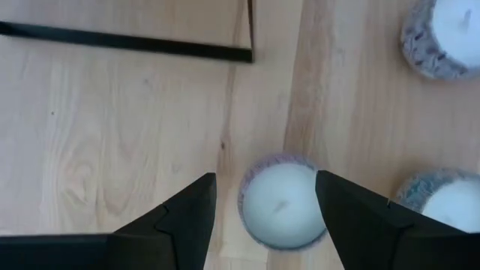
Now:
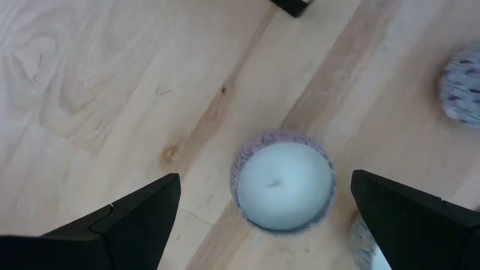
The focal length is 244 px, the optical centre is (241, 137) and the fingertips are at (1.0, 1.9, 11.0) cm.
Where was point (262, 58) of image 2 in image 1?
[241, 105]
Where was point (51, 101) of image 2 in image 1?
[101, 211]
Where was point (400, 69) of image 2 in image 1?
[362, 59]
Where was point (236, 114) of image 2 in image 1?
[241, 159]
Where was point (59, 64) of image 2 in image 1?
[98, 182]
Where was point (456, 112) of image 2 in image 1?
[431, 72]
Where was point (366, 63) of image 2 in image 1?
[329, 69]
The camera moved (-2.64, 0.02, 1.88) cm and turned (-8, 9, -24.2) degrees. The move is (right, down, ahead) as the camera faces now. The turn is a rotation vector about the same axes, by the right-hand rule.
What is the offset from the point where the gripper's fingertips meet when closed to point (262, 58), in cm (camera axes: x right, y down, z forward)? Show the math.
Same point in image 1: (241, 105)
Lens distortion: small
Corrected for the turn = (241, 105) rotated by (8, -9, 24.2) degrees = (224, 65)
Shift in x = 224 - 262 = -38 px
Pixels from centre = 224 - 241 = -17 px
Depth = (focal length * move right - pixels from centre * move ahead) / shift = (244 * (-2.64) - (-17) * 1.88) / (-38) = (-644.16 - (-31.96)) / (-38) = -612.2 / (-38) = 16.1 cm
Right of the camera = (x - centre x) * depth / focal length = (262 - 241) * 16.1 / 244 = 1.4 cm
Down from the camera = (y - centre y) * depth / focal length = (58 - 137) * 16.1 / 244 = -5.2 cm
Offset = (right, down, depth) - fingertips = (1.4, -5.2, 16.1) - (1.0, 1.9, 11.0) = (0.4, -7.1, 5.1) cm
Would the fingertips close on that exact spot? no
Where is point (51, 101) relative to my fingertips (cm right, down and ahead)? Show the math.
Same point in image 1: (101, 211)
Lens distortion: small
Corrected for the turn = (101, 211) rotated by (8, -9, 24.2) degrees = (35, 105)
Shift in x = 35 - 51 = -16 px
Pixels from centre = 35 - 241 = -206 px
Depth = (focal length * move right - pixels from centre * move ahead) / shift = (244 * (-2.64) - (-206) * 1.88) / (-16) = (-644.16 - (-387.28)) / (-16) = -256.88 / (-16) = 16.1 cm
Right of the camera ~ -12.8 cm
Down from the camera ~ -2.4 cm
Offset = (right, down, depth) - fingertips = (-12.8, -2.4, 16.1) - (1.0, 1.9, 11.0) = (-13.8, -4.3, 5.1) cm
Would the fingertips close on that exact spot? no
